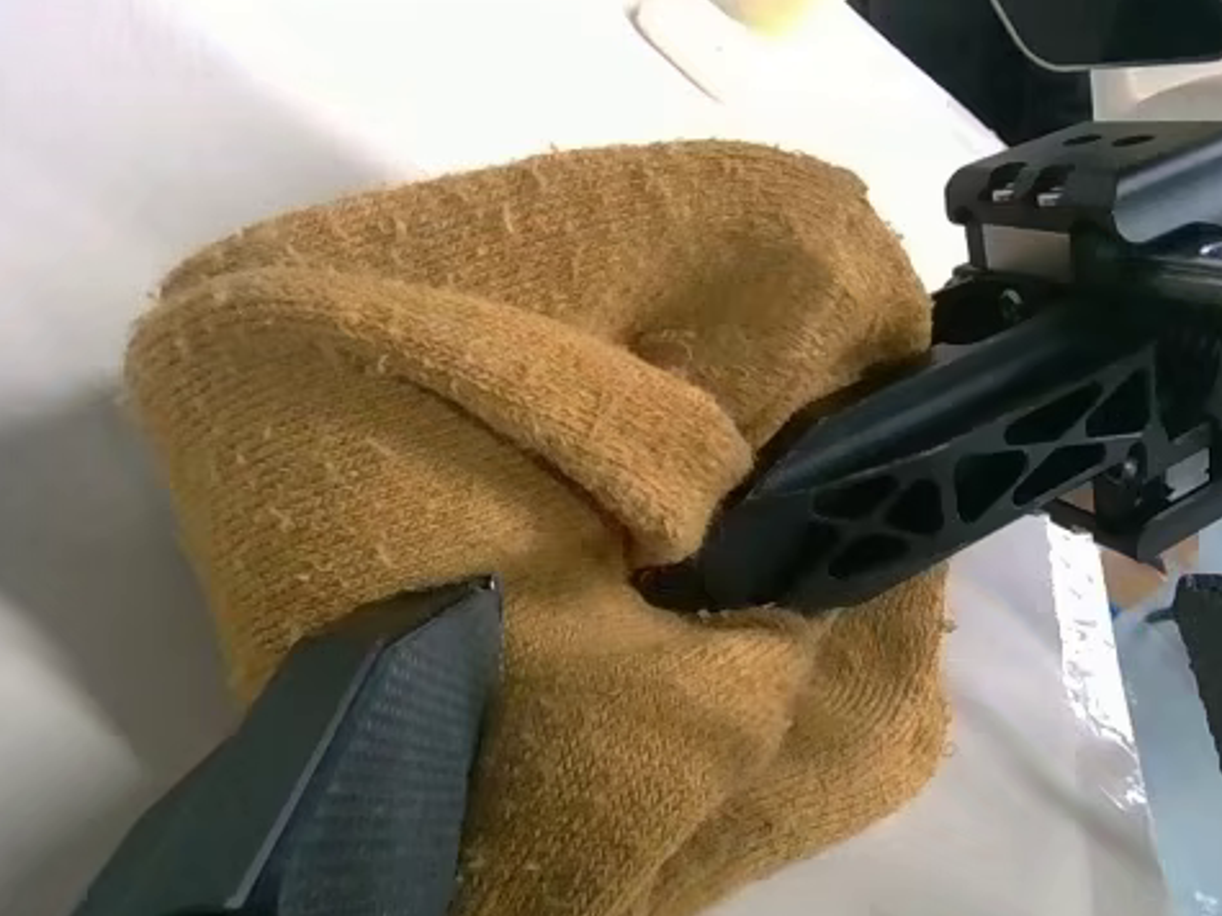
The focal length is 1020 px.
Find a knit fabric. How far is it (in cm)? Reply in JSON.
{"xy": [515, 374], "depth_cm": 9.5}
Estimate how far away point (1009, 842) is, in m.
0.169
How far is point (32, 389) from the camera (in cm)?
10.8
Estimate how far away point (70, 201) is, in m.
0.131
